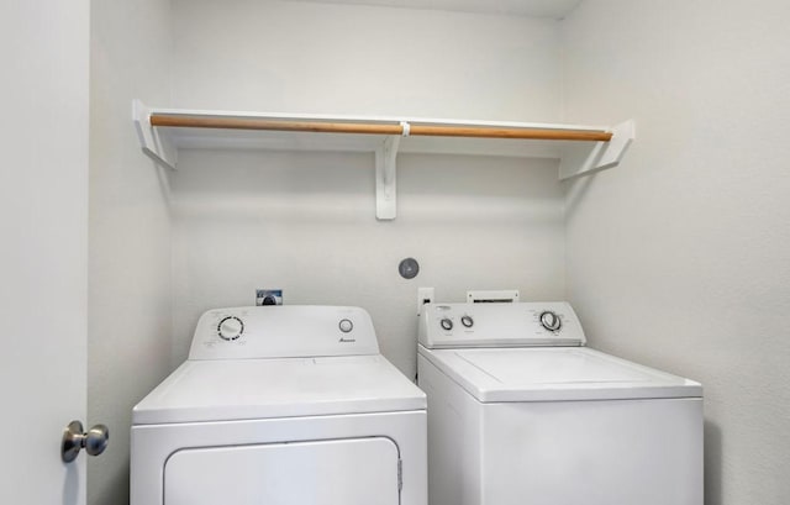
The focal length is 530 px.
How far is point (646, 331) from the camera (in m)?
1.67
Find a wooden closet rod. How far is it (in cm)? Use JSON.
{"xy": [373, 129], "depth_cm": 174.4}
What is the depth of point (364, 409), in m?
1.26
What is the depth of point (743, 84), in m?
1.36
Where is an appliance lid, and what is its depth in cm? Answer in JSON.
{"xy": [278, 389], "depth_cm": 134.1}
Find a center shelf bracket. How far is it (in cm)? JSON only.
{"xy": [386, 177], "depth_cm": 201.4}
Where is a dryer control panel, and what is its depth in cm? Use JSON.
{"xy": [283, 332], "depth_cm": 179.5}
